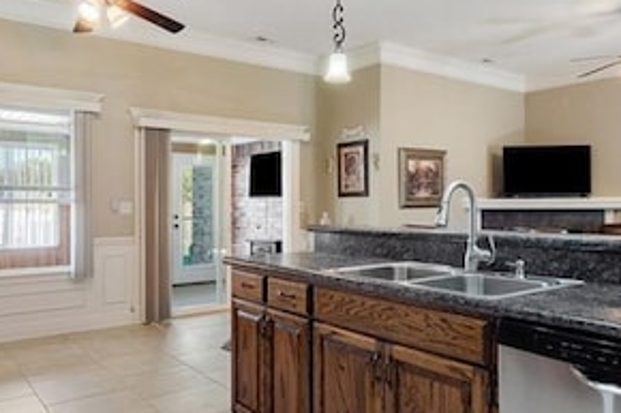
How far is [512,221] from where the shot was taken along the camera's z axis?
705 cm

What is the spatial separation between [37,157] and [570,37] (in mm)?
5532

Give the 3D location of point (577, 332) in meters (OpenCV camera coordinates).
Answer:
(0.71, 0.34, 1.46)

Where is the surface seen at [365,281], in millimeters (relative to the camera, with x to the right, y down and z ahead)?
(210, 292, 2122)

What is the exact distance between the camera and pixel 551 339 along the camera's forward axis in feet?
4.96

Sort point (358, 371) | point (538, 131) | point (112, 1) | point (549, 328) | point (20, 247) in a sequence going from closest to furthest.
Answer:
1. point (549, 328)
2. point (358, 371)
3. point (112, 1)
4. point (20, 247)
5. point (538, 131)

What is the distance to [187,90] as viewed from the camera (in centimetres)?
560

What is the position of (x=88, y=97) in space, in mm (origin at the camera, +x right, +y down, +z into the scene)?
(-2044, -1007, 4886)

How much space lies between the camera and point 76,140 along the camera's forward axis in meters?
4.87

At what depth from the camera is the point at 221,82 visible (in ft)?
19.2

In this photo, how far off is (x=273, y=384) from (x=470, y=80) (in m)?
5.62

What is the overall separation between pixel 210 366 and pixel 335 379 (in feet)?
6.62

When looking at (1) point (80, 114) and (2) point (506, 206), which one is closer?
(1) point (80, 114)

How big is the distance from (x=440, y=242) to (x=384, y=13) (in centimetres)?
308

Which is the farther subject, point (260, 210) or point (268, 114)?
point (260, 210)

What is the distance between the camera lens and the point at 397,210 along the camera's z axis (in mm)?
6188

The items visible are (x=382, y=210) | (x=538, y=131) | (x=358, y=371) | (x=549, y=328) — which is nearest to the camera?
(x=549, y=328)

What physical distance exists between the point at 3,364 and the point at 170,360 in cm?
122

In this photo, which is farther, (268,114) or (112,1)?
(268,114)

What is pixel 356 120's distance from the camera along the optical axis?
20.5 feet

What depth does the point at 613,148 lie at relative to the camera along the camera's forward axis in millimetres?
7104

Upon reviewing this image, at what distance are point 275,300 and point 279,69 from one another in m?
4.25

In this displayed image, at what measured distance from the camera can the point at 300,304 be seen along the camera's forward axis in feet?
8.03
